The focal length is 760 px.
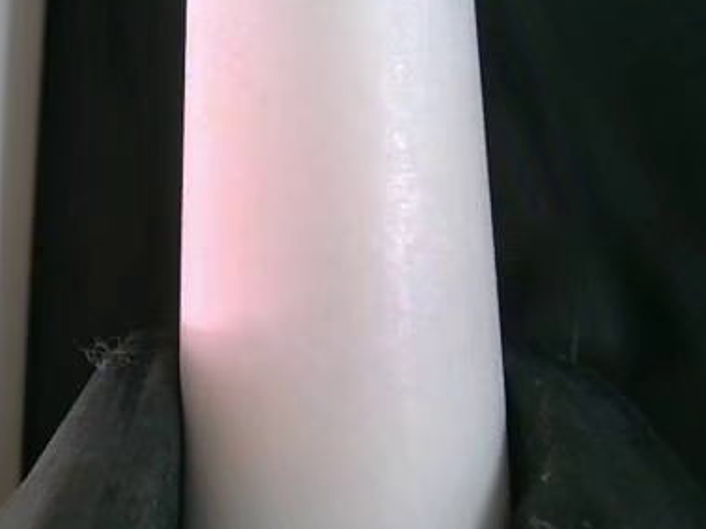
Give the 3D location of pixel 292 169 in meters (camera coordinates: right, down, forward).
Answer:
(-0.006, -0.009, 0.076)

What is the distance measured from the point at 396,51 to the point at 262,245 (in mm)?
24

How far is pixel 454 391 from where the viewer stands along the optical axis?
7.3 cm

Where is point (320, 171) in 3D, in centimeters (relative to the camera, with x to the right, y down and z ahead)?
(-0.3, -0.9, 7.5)

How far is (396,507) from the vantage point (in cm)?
6.8

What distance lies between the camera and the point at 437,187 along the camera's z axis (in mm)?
78

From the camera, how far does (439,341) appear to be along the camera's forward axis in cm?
7.3

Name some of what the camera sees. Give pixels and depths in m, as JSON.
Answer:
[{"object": "leg", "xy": [342, 137], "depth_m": 0.076}]

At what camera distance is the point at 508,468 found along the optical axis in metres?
0.075

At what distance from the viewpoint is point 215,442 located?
7.3 cm

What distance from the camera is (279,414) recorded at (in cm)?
7.1

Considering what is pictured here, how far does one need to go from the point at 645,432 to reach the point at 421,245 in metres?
0.028

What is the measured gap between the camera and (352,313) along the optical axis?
0.072 meters
